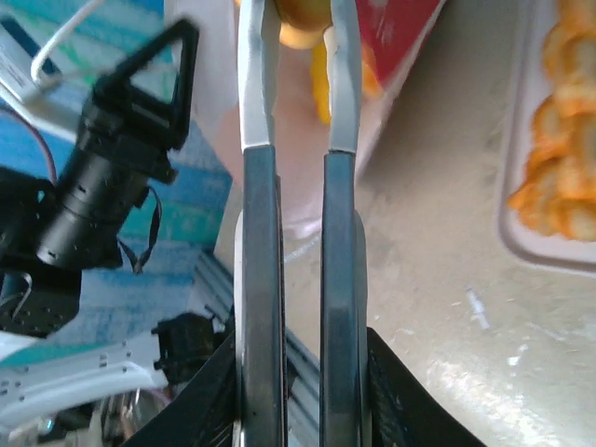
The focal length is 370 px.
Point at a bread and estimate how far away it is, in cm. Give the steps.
Location: (574, 93)
Opposite edges: (574, 37), (574, 114)
Span in the image = 114 - 37 = 77 px
Physical span ≈ 5.4 cm
Distance = focal length * physical span / span in the image = 370 * 5.4 / 77 = 25.9 cm
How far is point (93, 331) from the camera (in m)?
0.736
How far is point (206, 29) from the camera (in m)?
0.260
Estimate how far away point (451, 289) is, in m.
0.324
